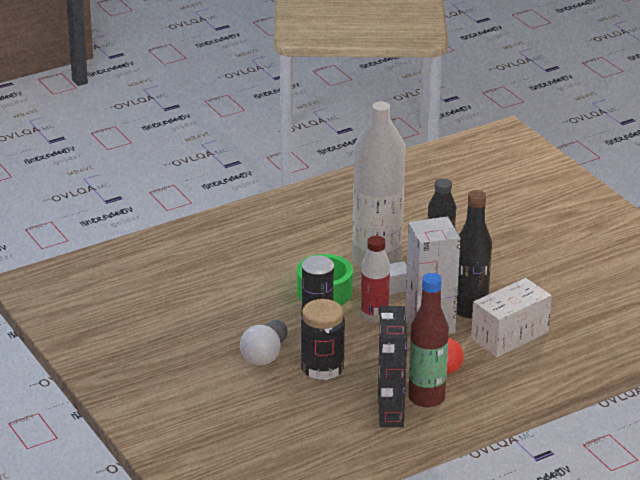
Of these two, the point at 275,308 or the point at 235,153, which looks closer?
the point at 275,308

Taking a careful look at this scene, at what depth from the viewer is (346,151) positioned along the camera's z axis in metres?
5.54

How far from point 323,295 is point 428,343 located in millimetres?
253

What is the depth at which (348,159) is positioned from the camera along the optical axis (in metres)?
5.51

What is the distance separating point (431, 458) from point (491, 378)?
0.22 m

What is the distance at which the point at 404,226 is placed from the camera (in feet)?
12.12

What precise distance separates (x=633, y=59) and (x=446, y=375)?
9.627ft

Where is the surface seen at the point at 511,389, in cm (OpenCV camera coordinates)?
(31.1, 24.3, 329.2)

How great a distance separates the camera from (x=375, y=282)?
11.148 feet

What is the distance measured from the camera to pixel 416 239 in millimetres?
3319

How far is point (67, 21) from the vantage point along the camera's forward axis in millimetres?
5862

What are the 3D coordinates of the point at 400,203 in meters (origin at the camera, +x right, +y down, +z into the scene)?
(0.140, -0.063, 3.517)

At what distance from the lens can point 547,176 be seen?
384.2cm

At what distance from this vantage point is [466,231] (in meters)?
3.38

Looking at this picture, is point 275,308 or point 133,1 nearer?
point 275,308

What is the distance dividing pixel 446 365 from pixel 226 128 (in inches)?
98.67

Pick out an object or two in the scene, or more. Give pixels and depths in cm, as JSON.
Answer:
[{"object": "jar", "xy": [322, 339], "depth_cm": 325.6}]
